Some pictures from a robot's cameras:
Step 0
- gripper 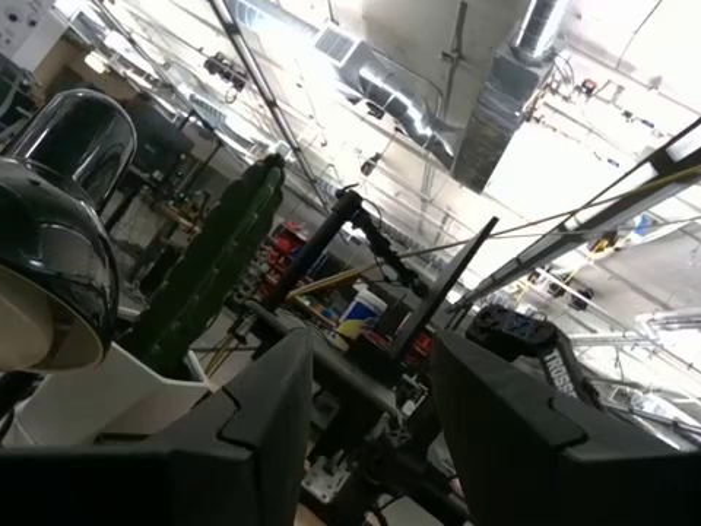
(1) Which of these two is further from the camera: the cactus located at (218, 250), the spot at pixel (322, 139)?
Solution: spot at pixel (322, 139)
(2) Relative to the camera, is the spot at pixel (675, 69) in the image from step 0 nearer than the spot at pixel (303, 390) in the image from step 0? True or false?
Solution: false
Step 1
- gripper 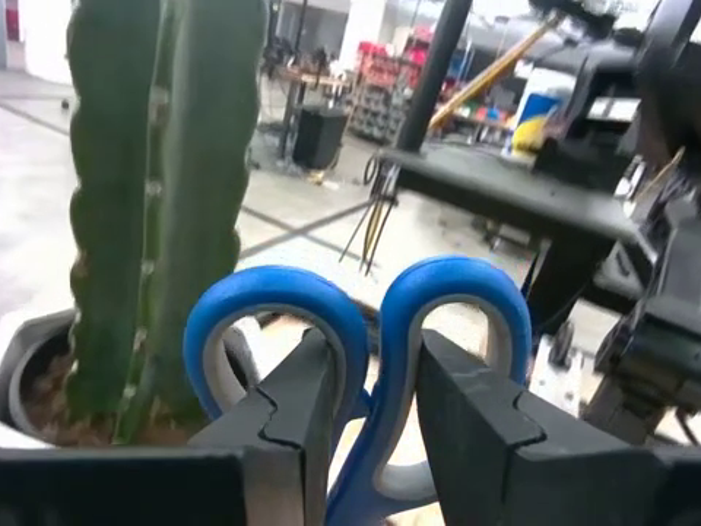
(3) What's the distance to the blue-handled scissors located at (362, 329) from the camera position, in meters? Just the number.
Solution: 0.10
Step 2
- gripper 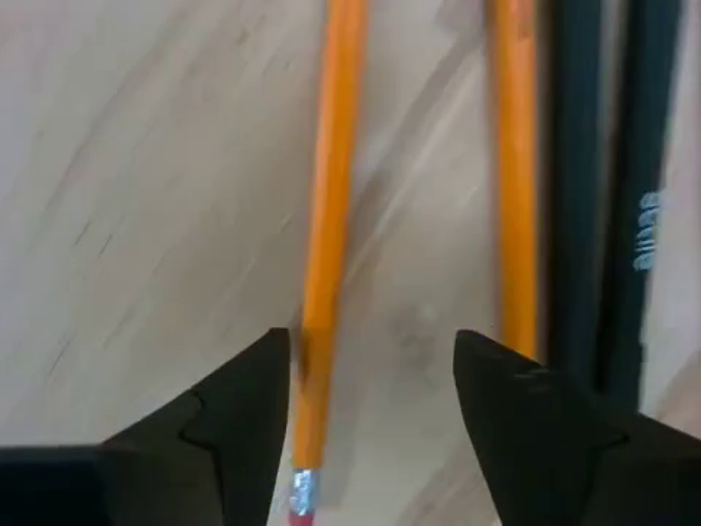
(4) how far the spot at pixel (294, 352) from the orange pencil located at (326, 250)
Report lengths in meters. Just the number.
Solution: 0.03
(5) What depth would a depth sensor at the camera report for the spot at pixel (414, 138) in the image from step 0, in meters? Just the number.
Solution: 3.92
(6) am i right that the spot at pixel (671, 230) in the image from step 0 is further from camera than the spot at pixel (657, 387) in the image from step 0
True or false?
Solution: false
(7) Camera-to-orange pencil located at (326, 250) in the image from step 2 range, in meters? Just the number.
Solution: 0.11
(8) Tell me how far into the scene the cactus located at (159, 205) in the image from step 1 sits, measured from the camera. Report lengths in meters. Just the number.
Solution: 0.17
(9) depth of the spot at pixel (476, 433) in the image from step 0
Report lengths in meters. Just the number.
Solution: 0.08
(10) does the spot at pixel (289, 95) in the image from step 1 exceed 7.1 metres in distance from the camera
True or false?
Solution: false
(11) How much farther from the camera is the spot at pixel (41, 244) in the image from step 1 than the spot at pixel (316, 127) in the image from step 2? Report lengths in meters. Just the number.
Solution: 1.89
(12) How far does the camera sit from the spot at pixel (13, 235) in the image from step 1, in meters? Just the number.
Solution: 1.99
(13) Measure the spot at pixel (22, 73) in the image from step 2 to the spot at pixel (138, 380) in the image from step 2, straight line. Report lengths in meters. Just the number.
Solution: 0.07
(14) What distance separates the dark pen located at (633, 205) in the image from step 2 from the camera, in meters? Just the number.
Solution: 0.11
